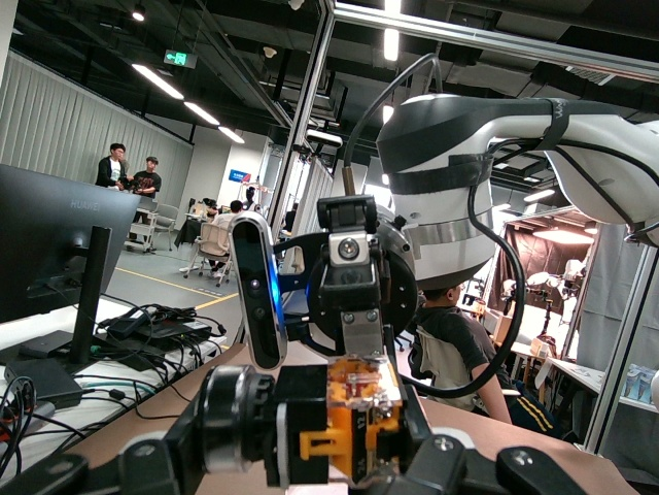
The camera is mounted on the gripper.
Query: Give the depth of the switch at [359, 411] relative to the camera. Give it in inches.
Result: 4.8 inches
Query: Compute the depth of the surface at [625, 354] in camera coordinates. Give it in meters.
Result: 1.318 meters
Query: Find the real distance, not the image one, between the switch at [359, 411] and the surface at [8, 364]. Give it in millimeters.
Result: 1009 millimeters
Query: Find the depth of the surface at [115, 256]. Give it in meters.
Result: 1.149 meters
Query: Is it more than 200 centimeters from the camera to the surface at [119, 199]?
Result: no
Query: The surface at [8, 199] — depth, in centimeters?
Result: 72.5 centimeters
